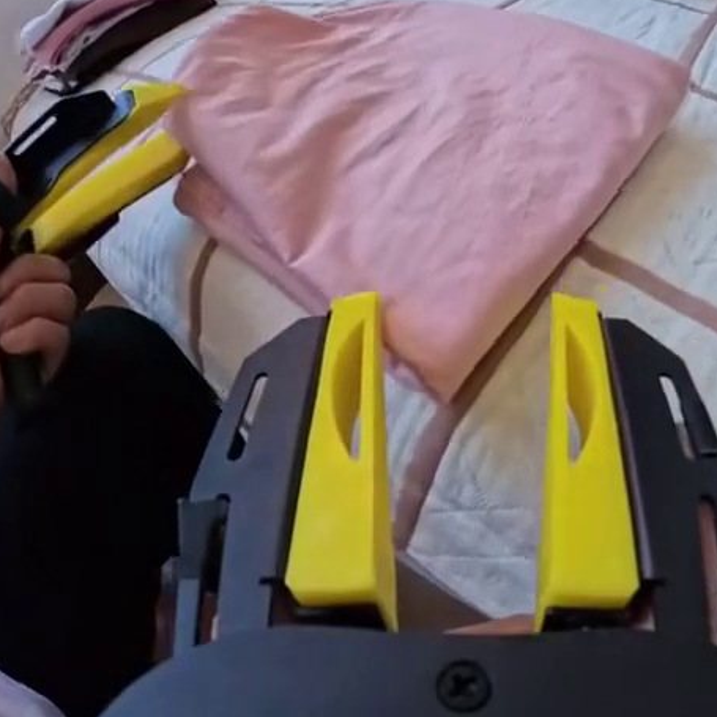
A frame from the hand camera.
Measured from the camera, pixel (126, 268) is 13.1 in away.
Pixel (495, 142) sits 7.6 in from the camera.
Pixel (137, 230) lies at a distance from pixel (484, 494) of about 11.9 in.
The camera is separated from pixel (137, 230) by 12.4 in.
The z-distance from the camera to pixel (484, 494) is 6.5 in.
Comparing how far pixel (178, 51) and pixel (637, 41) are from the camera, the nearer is pixel (637, 41).
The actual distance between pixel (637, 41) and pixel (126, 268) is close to 17.4 in.
